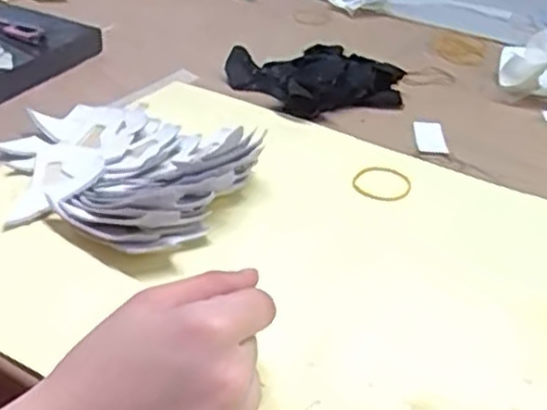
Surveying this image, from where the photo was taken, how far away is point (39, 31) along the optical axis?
633 mm

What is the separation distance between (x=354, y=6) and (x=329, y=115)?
0.932ft

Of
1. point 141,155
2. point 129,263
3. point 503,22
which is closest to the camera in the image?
point 129,263

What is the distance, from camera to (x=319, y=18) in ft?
2.627

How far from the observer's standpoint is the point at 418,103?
2.055 ft

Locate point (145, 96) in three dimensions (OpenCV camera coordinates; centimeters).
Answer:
(-10.7, -9.1, 61.3)

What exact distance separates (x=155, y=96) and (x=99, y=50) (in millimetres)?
98

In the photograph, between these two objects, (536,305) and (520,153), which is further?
(520,153)

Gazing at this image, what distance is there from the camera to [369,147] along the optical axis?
561 millimetres

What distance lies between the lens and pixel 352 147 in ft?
1.851

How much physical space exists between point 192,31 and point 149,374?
545 mm

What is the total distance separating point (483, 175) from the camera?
0.538m

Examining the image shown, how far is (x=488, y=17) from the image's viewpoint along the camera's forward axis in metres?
0.827

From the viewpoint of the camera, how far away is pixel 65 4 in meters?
0.791

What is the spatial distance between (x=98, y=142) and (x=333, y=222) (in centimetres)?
17.4

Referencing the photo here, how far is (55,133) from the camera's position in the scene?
1.719 feet

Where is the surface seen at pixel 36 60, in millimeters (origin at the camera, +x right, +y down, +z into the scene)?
(-201, -123, 618)

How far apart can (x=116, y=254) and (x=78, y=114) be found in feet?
0.532

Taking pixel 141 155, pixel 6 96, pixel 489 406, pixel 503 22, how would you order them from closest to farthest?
pixel 489 406
pixel 141 155
pixel 6 96
pixel 503 22

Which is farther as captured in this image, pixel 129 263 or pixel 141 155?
pixel 141 155

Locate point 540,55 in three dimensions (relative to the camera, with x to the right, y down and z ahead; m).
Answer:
(0.228, -0.128, 0.621)

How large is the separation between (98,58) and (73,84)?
2.39 inches

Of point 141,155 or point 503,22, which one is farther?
point 503,22
